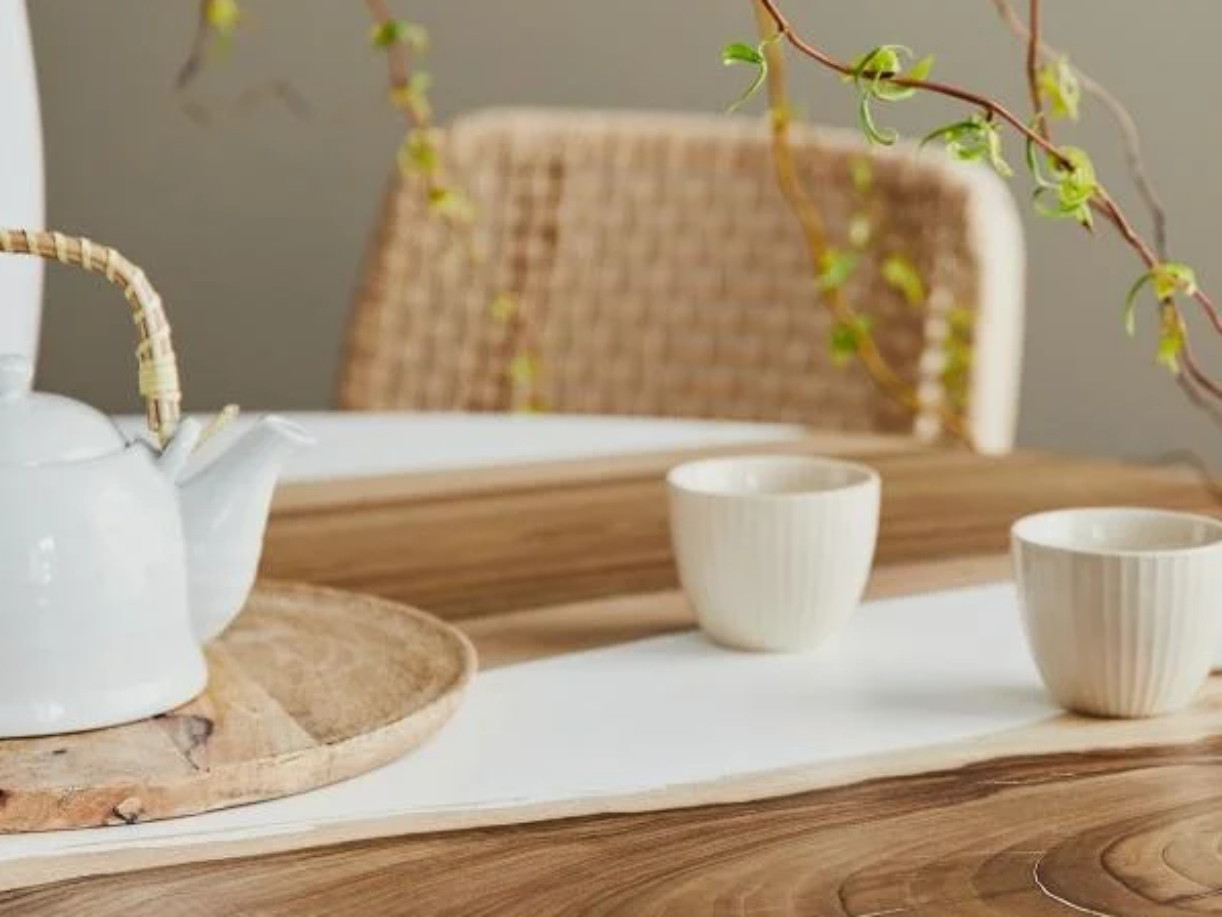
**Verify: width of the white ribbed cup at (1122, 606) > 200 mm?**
No.

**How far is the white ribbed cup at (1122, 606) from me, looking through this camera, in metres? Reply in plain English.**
The z-distance from the camera to the white ribbed cup at (1122, 606) is 1.418 m.

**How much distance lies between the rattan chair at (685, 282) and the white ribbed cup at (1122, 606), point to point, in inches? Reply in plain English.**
Measured point to point, the rattan chair at (685, 282) and the white ribbed cup at (1122, 606) are 43.3 in apart.

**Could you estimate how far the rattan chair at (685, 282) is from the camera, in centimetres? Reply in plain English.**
The depth of the rattan chair at (685, 282) is 248.3 cm.

